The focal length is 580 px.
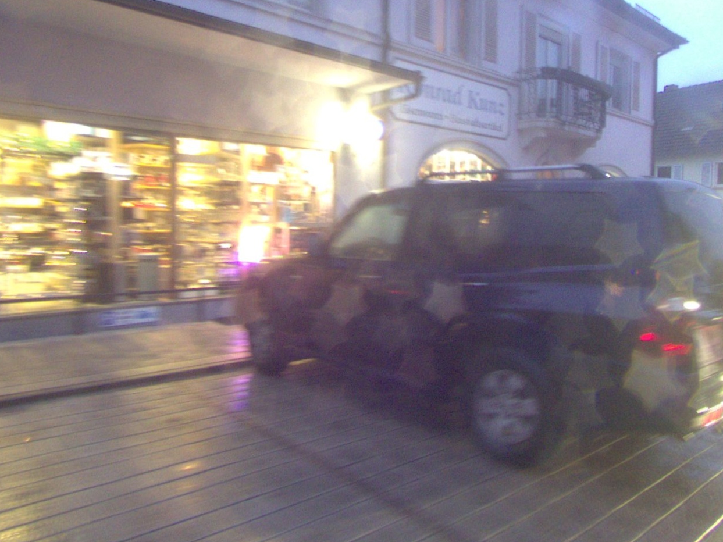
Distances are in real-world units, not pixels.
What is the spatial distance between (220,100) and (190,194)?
198cm

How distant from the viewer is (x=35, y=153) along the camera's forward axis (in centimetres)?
698

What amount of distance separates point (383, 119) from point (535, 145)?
594cm

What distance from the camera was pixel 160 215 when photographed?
443 inches

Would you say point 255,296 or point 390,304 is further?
point 255,296

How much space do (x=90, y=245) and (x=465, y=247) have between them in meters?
5.61

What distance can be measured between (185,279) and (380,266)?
4.27 meters

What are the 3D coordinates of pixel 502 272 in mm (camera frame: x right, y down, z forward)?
(917, 6, 3748)

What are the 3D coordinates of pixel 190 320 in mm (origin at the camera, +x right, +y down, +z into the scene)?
(-2292, 629, 7837)

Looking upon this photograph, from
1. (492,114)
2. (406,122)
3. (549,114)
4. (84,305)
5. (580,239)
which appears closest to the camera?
(580,239)

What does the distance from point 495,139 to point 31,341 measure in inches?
375

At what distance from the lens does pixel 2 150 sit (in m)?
6.42

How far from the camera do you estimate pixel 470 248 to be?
420cm

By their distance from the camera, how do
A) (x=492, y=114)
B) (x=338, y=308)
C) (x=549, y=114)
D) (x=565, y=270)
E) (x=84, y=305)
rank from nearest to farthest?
(x=565, y=270) → (x=338, y=308) → (x=84, y=305) → (x=492, y=114) → (x=549, y=114)

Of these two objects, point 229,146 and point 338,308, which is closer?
point 338,308

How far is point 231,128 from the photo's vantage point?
8167 millimetres

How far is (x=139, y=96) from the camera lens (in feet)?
23.9

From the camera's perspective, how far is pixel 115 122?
7.12m

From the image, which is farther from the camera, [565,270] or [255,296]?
[255,296]

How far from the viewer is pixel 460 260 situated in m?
3.88

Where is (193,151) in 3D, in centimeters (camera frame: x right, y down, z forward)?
(-230, -159, 792)

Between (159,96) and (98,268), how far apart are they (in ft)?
7.43

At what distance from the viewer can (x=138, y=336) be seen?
22.9 ft
